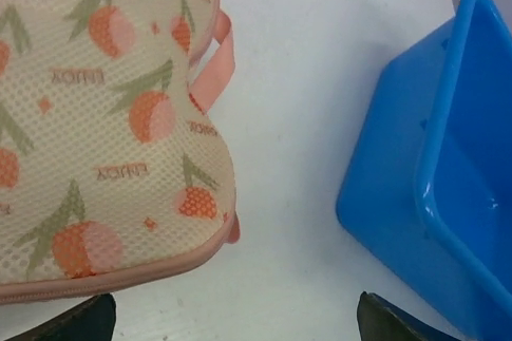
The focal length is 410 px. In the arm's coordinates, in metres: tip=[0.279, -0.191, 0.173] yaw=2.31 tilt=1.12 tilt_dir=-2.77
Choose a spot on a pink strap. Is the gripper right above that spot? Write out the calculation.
Pink strap: at (211, 81)
Where the gripper would land: (101, 292)
Gap right in the image ≈ 0.053 m
Gap up in the image ≈ 0.150 m
Image right, in the arm's axes = (cos(yaw), sin(yaw)) = (cos(2.31), sin(2.31)) = (-0.674, 0.739)
Image up, in the arm's axes = (-sin(yaw), cos(yaw)) = (-0.739, -0.674)
Move = gap right · image right + gap up · image up = 0.053 · (-0.674, 0.739) + 0.150 · (-0.739, -0.674) = (-0.147, -0.062) m
New position = tip + move = (0.279, -0.191) + (-0.147, -0.062) = (0.132, -0.253) m
Distance to move = √((-0.147)² + (-0.062)²) = 0.160 m
Lined up (within 0.02 m)? 0.160 ≥ 0.02, so no
